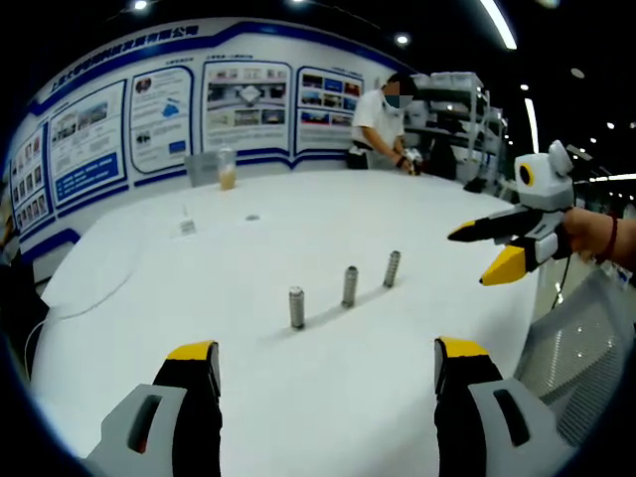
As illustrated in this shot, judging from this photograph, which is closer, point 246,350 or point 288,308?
point 246,350

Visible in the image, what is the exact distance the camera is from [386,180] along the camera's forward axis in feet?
3.55

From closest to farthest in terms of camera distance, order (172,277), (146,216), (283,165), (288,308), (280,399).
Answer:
(280,399) → (288,308) → (172,277) → (146,216) → (283,165)

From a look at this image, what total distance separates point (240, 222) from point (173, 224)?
216 mm

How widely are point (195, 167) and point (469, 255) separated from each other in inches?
65.63

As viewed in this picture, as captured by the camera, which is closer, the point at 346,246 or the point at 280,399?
the point at 280,399

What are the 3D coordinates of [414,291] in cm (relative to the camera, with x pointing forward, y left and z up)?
(29.3, -13.9, -7.3)

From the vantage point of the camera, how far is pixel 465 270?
1.117ft

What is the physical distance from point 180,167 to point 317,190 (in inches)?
66.96

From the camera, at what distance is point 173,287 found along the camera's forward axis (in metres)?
0.27

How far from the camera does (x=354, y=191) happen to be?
0.81 metres

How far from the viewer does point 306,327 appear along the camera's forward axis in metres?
0.23

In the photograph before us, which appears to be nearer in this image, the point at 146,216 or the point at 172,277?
the point at 172,277

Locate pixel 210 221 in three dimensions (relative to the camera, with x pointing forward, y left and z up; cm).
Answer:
(50.2, 30.1, 5.9)

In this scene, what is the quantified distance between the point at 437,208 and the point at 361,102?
1110 mm

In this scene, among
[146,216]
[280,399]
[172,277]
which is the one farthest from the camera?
[146,216]

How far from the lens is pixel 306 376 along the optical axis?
17.6 cm

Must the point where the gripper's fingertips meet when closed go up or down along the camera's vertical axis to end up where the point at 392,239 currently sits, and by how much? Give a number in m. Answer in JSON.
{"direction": "up", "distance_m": 0.066}

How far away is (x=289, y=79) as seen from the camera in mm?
1756

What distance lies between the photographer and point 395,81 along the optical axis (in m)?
1.12

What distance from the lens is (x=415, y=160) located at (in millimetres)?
1378

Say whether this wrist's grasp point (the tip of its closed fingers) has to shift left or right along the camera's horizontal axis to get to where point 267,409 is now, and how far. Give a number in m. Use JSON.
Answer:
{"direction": "left", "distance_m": 0.053}

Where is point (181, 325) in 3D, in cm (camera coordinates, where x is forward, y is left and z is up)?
(21.0, 18.1, -10.5)

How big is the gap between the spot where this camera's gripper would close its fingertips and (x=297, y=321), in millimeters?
112

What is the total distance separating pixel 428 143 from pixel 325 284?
3.37m

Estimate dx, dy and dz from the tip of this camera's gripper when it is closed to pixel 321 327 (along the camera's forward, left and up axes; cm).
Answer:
(11.8, 0.5, -4.0)

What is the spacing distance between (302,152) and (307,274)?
2.26m
